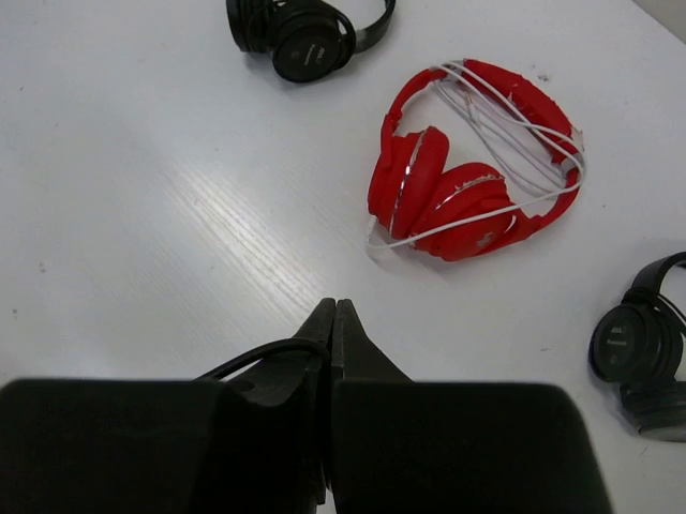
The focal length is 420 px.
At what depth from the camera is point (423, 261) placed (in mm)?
375

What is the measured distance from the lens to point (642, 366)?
30.9cm

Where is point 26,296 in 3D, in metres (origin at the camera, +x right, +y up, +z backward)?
(-0.274, -0.035, -0.350)

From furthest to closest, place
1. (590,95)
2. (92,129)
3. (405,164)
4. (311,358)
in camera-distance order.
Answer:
1. (590,95)
2. (92,129)
3. (405,164)
4. (311,358)

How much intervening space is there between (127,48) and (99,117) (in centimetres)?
7.5

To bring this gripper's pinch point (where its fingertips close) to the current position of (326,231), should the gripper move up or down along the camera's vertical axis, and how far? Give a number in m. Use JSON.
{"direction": "up", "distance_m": 0.039}

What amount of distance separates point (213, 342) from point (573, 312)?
0.316 metres

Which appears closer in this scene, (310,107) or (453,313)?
(453,313)

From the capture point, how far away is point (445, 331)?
1.194 feet

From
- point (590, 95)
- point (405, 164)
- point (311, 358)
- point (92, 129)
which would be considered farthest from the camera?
point (590, 95)

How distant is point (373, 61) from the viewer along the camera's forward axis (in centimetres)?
41.3

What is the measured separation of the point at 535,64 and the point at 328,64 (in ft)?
0.695

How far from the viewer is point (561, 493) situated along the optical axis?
2.8 centimetres

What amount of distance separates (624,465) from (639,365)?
0.342 feet

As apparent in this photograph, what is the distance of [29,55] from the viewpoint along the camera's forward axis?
39.3cm

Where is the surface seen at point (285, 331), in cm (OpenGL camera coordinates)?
(-5.6, -6.5, -35.6)

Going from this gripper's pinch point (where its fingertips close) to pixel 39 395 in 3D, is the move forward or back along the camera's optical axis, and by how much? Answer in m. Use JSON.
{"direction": "back", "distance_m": 0.116}

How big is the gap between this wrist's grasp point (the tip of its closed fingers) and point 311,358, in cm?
5.9

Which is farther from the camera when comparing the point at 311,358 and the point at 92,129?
the point at 92,129

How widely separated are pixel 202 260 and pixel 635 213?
40.4cm

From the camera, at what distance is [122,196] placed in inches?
14.61

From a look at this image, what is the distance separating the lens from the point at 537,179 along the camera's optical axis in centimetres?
39.6

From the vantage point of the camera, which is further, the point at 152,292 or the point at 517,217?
the point at 152,292

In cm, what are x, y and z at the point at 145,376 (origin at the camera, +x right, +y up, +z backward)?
(-17.0, -10.0, -34.2)

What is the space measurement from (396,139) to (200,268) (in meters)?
0.197

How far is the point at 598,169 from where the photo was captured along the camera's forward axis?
40.4cm

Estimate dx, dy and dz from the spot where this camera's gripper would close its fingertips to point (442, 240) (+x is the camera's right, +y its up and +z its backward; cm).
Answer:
(7.4, 2.9, -17.1)
